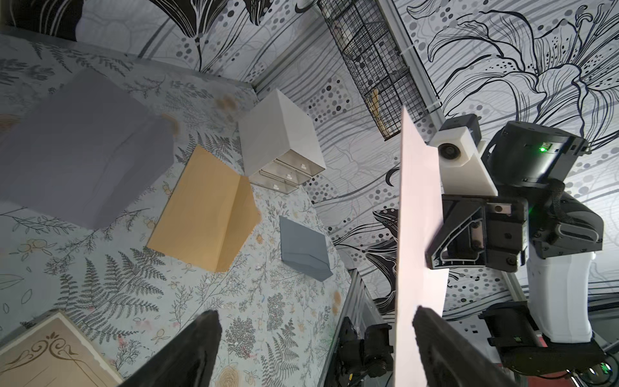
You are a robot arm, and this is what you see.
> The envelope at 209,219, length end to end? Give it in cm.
Roughly 21.4 centimeters at its longest.
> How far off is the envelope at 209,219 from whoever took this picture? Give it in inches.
About 16.0 inches.
